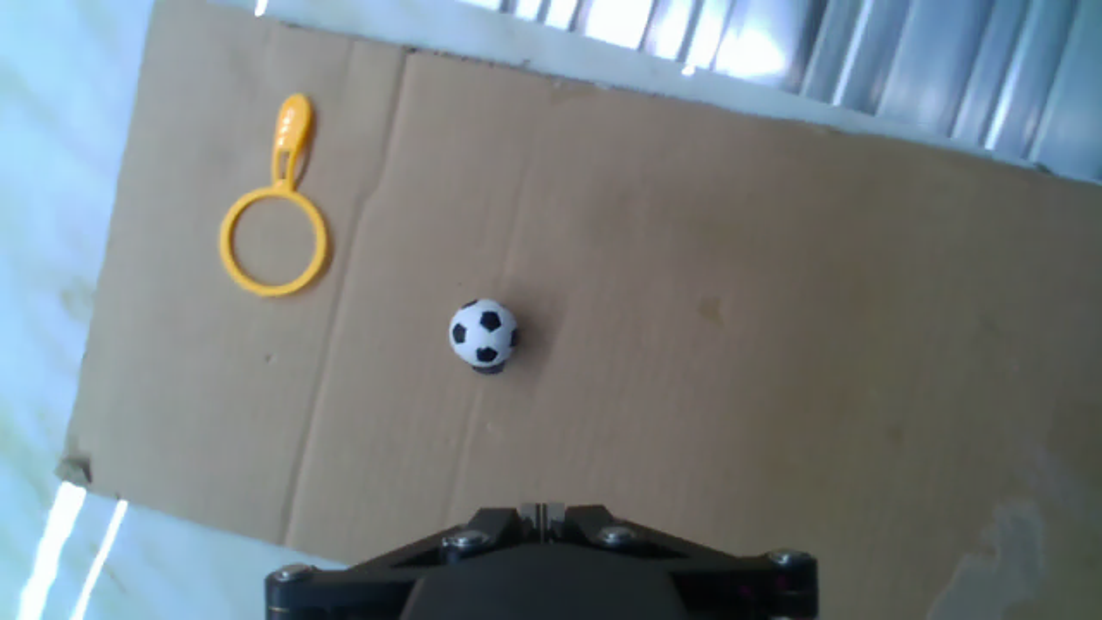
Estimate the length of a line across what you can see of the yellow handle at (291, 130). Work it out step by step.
True span: about 5.3 cm
Opposite edges: (277, 187), (301, 94)
Span in the image = sqrt((301 - 277)^2 + (187 - 94)^2) = 96 px
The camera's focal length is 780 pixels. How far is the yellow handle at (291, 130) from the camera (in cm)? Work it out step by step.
Depth = focal length * true span / span in the image = 780 * 5.3 / 96 = 43.1 cm
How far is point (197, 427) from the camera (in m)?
0.44
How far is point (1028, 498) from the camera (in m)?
0.39
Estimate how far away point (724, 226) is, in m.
0.41
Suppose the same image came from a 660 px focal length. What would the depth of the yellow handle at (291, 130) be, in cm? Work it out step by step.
Depth = focal length * true span / span in the image = 660 * 5.3 / 96 = 36.4 cm
